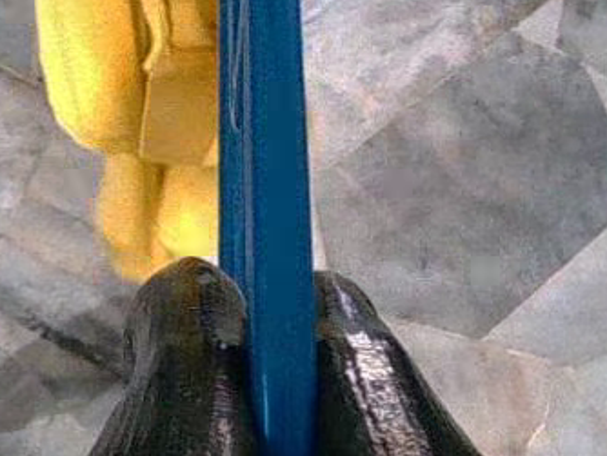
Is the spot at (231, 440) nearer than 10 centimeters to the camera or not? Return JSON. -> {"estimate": true}
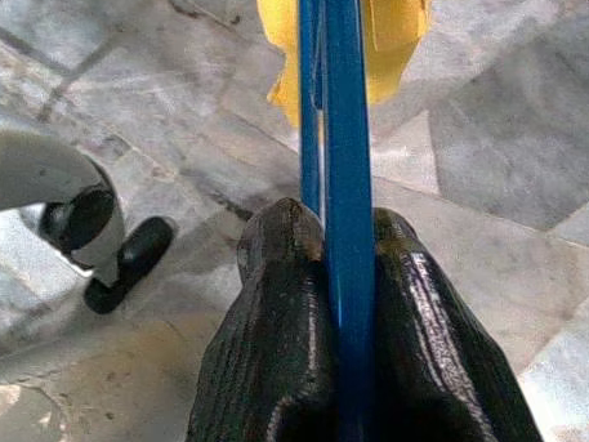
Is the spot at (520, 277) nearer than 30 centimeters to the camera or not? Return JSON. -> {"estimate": false}
